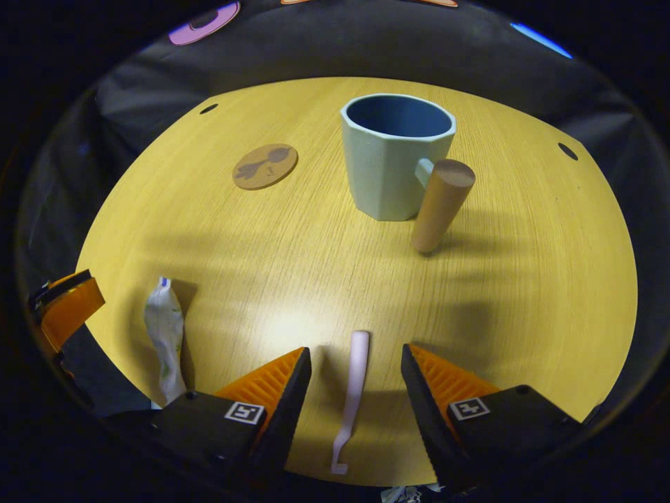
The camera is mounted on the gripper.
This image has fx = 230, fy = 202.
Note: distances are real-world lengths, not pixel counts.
Find the distance between the spot at pixel <326, 225> and the spot at pixel <375, 193>. -> 5.8 centimetres
How far is the spot at pixel <254, 414> from the spot at pixel <428, 226>? -> 14.4 centimetres
I want to know how far the spot at pixel <326, 225> is from the camera. -> 19.8 centimetres
What's the 3D distance the spot at pixel <297, 165> to the spot at pixel <374, 283>? -> 17.2 centimetres
